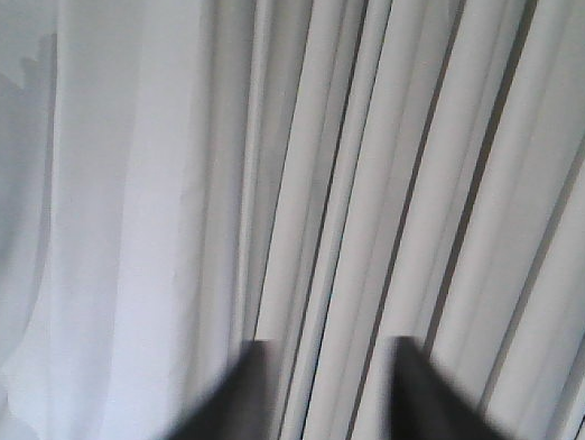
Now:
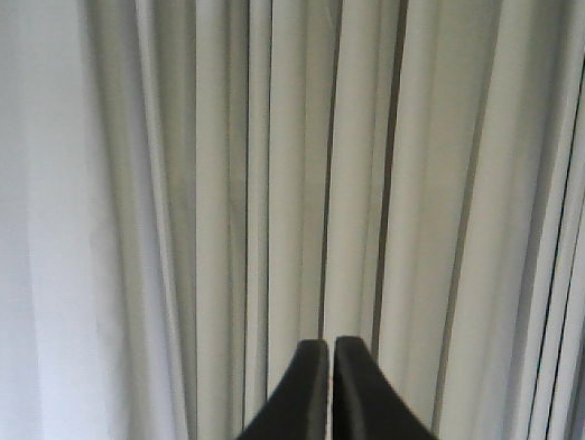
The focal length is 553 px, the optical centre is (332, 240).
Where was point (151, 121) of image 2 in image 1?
[255, 96]
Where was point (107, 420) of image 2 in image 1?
[168, 364]
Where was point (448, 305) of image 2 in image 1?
[509, 323]
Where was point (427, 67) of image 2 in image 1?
[539, 85]
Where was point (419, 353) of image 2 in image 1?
[470, 362]
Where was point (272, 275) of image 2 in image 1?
[341, 261]
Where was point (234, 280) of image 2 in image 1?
[304, 257]
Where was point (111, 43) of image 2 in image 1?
[230, 14]
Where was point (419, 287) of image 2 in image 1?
[483, 300]
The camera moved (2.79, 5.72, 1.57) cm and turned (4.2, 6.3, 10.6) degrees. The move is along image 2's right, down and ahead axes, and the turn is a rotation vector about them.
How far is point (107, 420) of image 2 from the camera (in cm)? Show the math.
Match in image 1: (168, 364)
Lens distortion: small
Corrected for the turn = (168, 364) rotated by (-4.2, -6.3, -10.6) degrees = (127, 449)
Parallax in y = 449 − 420 = 29 px
Pixels from centre = 449 − 240 = 209 px
Depth = (focal length × move down − pixels from centre × move ahead) ÷ parallax = (553 × 5.72 − 209 × 1.57) ÷ 29 = (3163.16 − 328.13) ÷ 29 = 2835.03 ÷ 29 = 97.8 cm
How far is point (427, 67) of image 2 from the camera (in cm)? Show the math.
Match in image 1: (539, 85)
Lens distortion: small
Corrected for the turn = (539, 85) rotated by (-4.2, -6.3, -10.6) degrees = (443, 104)
Parallax in y = 104 − 67 = 37 px
Pixels from centre = 104 − 240 = -136 px
Depth = (focal length × move down − pixels from centre × move ahead) ÷ parallax = (553 × 5.72 − (-136) × 1.57) ÷ 37 = (3163.16 − (-213.52)) ÷ 37 = 3376.68 ÷ 37 = 91.3 cm
